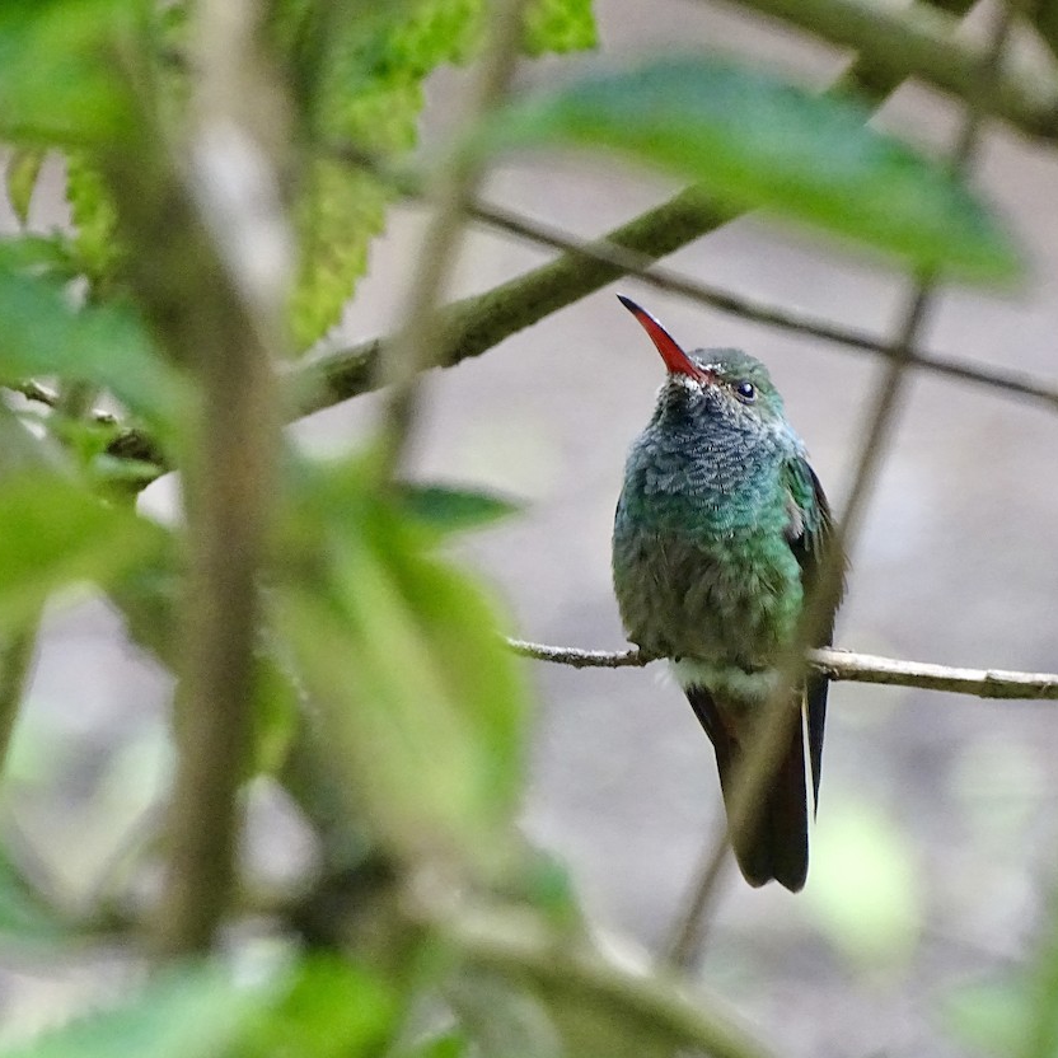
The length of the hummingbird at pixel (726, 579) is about 0.092 m.
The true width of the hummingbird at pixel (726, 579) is 0.032 m.
